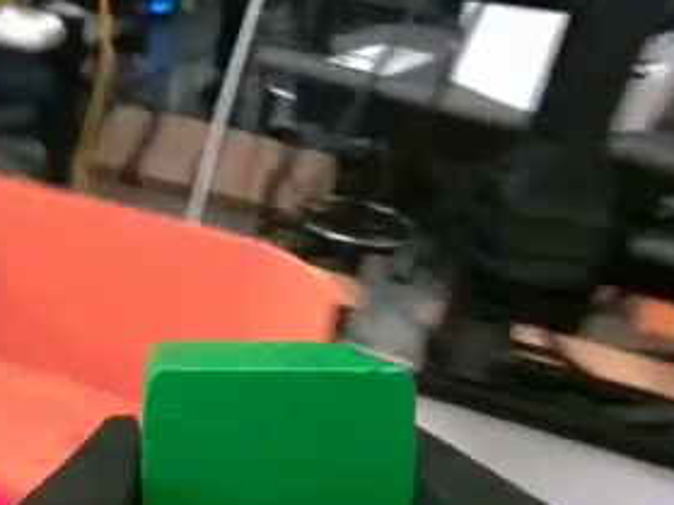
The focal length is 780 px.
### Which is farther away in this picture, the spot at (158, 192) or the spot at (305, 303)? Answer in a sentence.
The spot at (158, 192) is further away.

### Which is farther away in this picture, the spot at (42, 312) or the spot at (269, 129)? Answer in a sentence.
The spot at (269, 129) is further away.

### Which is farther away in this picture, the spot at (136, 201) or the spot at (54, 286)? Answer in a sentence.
The spot at (136, 201) is further away.

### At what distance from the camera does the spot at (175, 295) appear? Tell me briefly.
Roughly 42.1 cm from the viewpoint.

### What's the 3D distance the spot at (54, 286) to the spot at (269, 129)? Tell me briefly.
Around 55.6 cm, point to point.

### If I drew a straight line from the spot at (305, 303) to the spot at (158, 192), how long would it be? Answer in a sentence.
They're about 260.2 cm apart.

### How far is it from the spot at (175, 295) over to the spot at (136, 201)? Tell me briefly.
Straight line: 245.8 cm.

